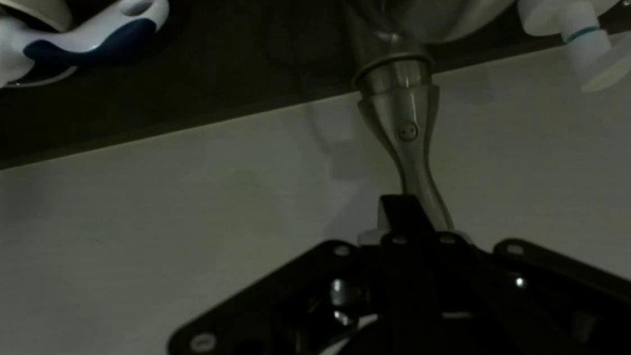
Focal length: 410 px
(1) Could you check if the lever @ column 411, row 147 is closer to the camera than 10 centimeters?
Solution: no
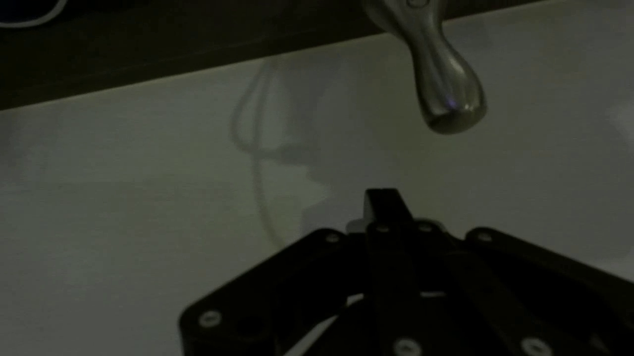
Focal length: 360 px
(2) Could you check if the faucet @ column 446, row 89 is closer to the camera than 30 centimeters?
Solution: yes
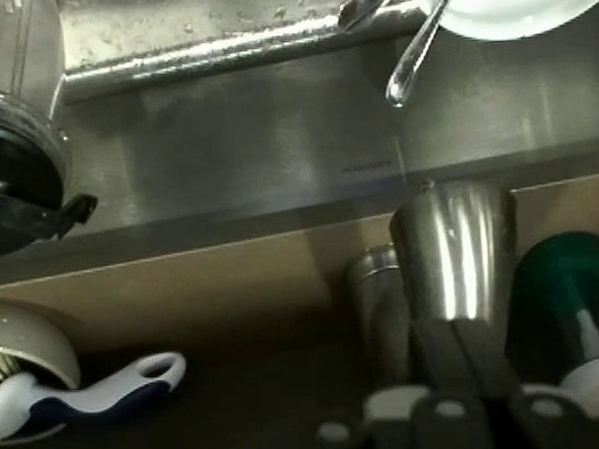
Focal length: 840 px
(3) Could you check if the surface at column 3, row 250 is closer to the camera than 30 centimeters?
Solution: no
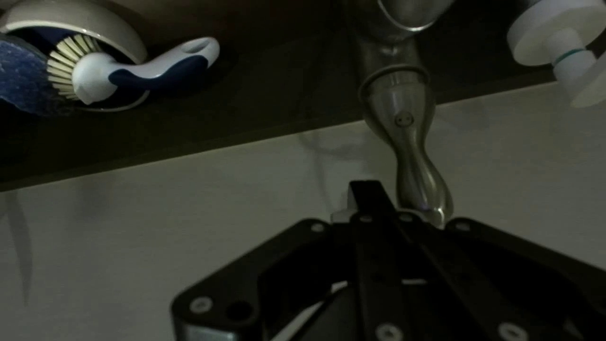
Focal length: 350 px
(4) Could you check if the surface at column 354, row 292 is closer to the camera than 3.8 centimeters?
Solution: no
